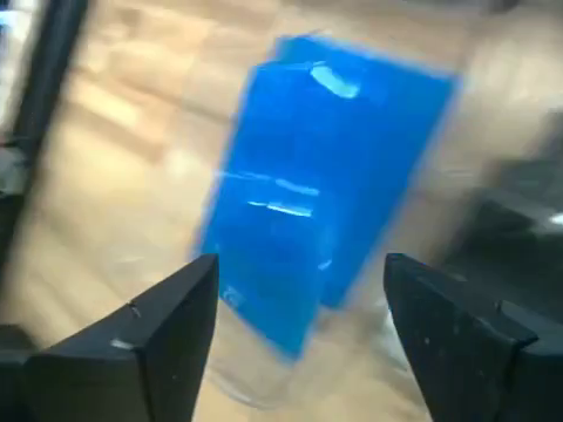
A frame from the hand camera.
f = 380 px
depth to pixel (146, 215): 42.6 centimeters
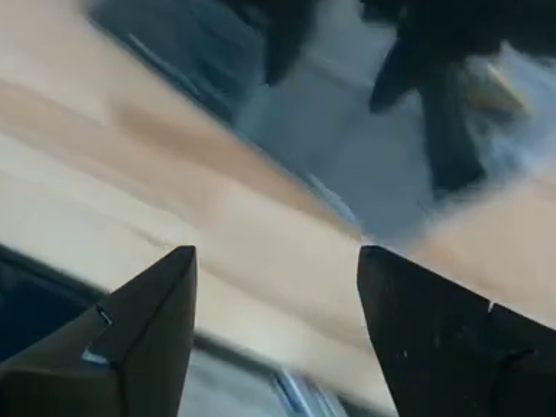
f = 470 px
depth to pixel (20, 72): 15.8 centimeters
